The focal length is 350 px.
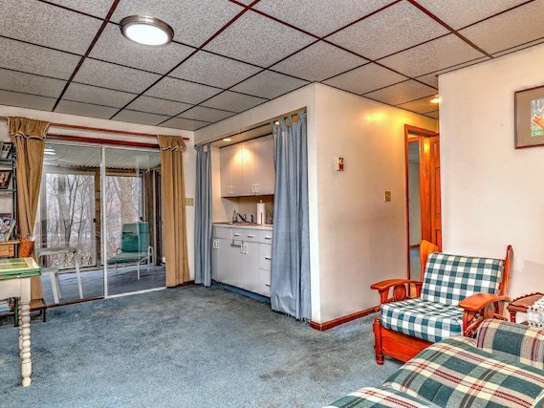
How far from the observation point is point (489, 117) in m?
2.97

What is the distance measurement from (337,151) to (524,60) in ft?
5.50

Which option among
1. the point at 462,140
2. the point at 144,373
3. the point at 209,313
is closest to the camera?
the point at 144,373

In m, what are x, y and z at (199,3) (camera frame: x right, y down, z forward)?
(-0.43, -1.18, 2.04)

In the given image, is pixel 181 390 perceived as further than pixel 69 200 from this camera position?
No

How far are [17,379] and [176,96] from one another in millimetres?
2852

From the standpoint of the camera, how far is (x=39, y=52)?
8.66 feet

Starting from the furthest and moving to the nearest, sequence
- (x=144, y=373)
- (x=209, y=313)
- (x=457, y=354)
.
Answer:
(x=209, y=313)
(x=144, y=373)
(x=457, y=354)

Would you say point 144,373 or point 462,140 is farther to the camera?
point 462,140

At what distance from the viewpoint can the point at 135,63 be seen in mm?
2888

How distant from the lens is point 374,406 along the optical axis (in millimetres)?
1293

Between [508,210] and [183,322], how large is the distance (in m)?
3.20

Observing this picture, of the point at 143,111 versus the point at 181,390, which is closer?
the point at 181,390

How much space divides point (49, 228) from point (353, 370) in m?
3.98

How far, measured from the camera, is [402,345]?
2493mm

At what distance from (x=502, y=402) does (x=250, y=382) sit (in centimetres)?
157

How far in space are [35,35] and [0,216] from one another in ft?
8.22

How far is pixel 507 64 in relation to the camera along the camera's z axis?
2.87m

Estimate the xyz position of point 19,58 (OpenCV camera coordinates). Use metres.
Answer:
(-2.01, -1.16, 2.75)

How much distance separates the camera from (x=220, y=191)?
5.56 m

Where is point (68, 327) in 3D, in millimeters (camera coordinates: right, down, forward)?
(-2089, 1265, 3548)

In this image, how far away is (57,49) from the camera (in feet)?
8.52

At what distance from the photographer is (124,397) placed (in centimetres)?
224
